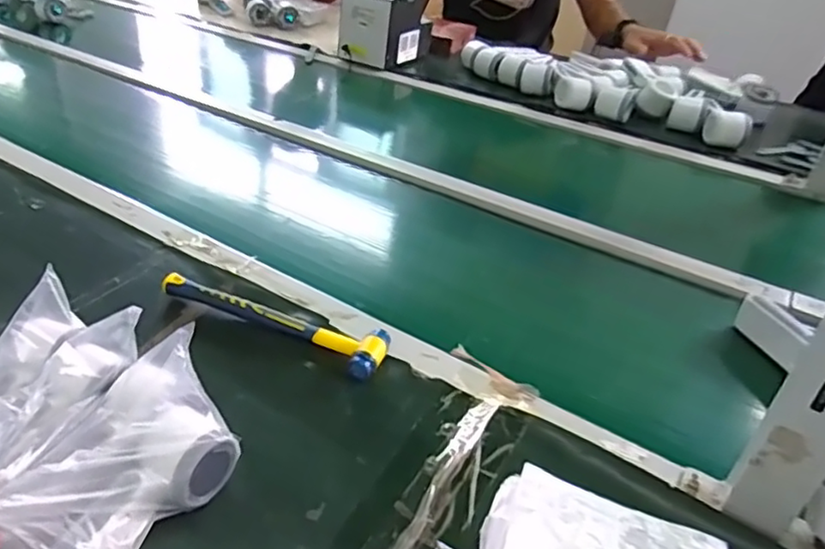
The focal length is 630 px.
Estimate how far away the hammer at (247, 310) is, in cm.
64.2
